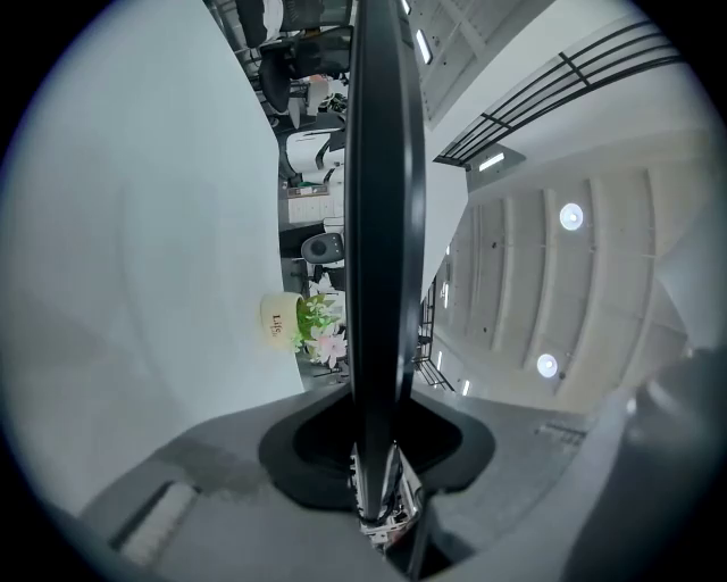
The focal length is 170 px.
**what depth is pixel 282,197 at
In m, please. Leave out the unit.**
2.09

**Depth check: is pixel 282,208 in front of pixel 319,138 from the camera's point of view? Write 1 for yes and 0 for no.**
0

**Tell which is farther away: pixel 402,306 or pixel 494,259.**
pixel 494,259

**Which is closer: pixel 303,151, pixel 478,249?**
pixel 303,151

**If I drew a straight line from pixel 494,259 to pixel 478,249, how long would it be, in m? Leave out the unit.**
0.78

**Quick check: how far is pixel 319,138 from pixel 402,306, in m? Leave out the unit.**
2.38

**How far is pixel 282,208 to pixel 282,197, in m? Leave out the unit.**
0.17

